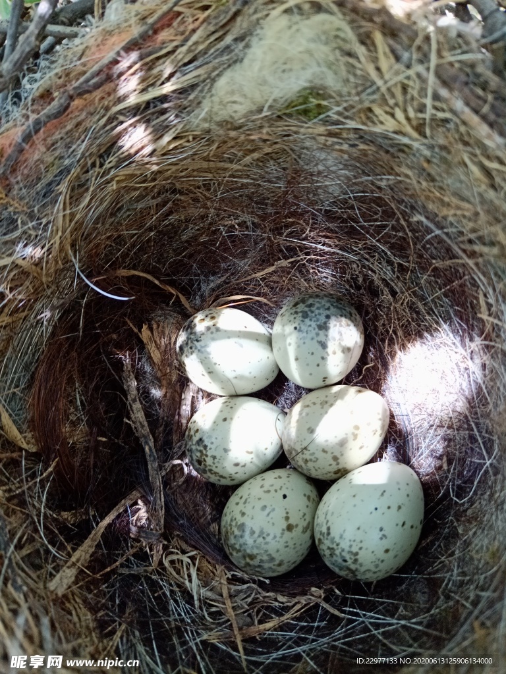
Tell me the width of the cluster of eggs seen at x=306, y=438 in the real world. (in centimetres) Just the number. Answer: 3.5
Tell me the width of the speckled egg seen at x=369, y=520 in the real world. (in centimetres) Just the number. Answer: 1.8
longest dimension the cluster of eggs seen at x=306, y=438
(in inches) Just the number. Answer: 2.2
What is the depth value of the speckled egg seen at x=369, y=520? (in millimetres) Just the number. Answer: 120
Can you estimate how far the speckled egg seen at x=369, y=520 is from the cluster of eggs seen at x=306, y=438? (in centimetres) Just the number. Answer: 1.9
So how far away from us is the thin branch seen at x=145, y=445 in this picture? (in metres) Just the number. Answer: 0.146
